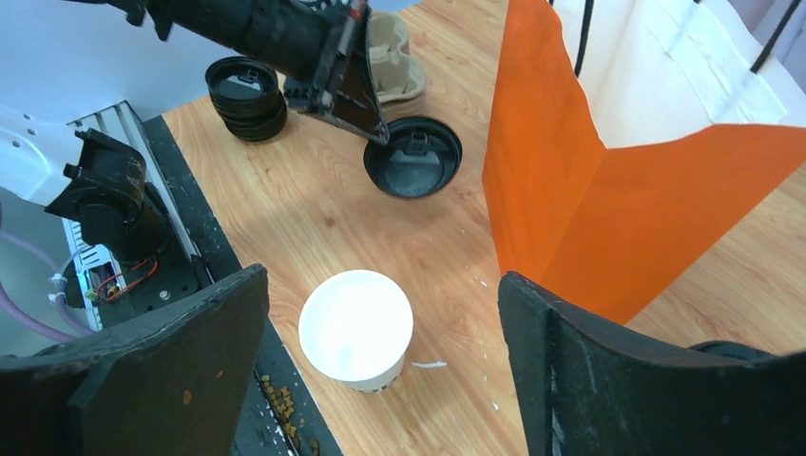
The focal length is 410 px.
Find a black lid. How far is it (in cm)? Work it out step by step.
Pixel: (412, 165)
Opposite edges: (381, 189), (447, 126)
Size in the image = sqrt((447 - 381)^2 + (189 - 126)^2) = 91 px
Actual size: about 8.7 cm
Distance from the camera = focal length * actual size / size in the image = 410 * 8.7 / 91 = 39.2 cm
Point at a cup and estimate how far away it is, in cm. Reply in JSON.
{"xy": [356, 318], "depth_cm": 39.7}
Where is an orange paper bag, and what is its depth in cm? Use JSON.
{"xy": [630, 168], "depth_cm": 20.5}
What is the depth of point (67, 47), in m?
0.570
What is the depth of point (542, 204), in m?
0.297
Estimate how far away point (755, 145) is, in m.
0.200
